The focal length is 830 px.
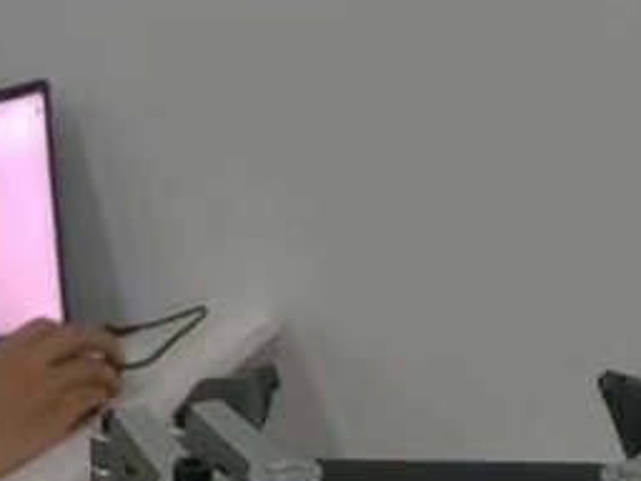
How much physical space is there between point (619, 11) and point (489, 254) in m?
0.228

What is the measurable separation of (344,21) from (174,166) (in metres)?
0.215

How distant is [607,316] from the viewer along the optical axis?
0.679 m

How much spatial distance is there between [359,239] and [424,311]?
87mm

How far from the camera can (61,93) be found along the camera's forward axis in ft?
2.723

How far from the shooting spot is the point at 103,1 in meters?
0.797

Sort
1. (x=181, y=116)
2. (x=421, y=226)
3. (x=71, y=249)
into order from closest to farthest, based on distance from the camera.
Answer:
(x=421, y=226) → (x=181, y=116) → (x=71, y=249)

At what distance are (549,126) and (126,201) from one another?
0.411 m

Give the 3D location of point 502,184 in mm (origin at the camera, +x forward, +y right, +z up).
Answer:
(692, 155, 48)

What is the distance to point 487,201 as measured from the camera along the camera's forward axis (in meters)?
0.698

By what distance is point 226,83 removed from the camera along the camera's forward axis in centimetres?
76.7

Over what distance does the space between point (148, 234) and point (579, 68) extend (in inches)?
17.02

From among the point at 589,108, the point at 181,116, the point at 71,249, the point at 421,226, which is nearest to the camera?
the point at 589,108

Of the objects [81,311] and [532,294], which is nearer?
[532,294]

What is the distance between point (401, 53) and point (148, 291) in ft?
1.115

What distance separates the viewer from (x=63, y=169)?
844mm

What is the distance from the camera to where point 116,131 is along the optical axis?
815 millimetres

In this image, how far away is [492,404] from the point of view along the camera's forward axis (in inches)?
28.62

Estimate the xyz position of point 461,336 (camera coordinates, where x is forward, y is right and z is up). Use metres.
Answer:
(0.726, 0.126, -0.084)

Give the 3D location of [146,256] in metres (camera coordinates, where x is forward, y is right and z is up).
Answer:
(0.825, -0.166, -0.014)

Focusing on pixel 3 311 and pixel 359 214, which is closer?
pixel 359 214

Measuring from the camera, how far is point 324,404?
78.4 centimetres
